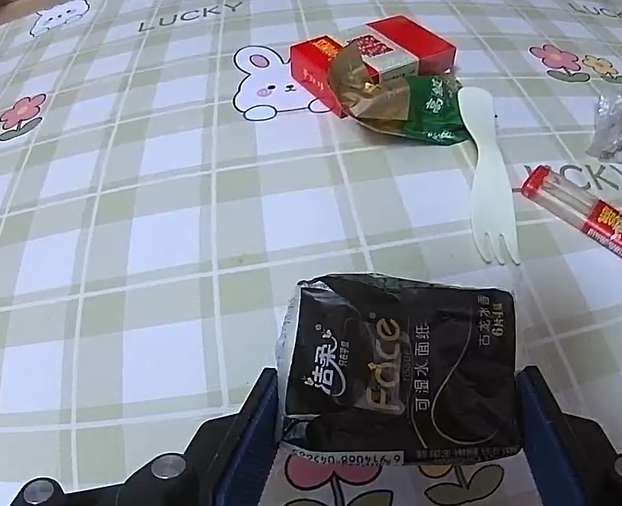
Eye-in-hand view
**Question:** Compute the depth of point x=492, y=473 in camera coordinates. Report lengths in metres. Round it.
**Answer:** approximately 0.14 metres

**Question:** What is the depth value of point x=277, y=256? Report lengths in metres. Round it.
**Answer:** approximately 0.20 metres

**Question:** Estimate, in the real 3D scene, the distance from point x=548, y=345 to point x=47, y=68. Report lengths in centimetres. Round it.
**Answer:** approximately 41 centimetres

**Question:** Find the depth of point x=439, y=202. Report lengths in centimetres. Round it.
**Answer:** approximately 22 centimetres

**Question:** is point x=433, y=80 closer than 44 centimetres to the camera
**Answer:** yes

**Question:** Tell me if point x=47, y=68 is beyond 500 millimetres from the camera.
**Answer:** no

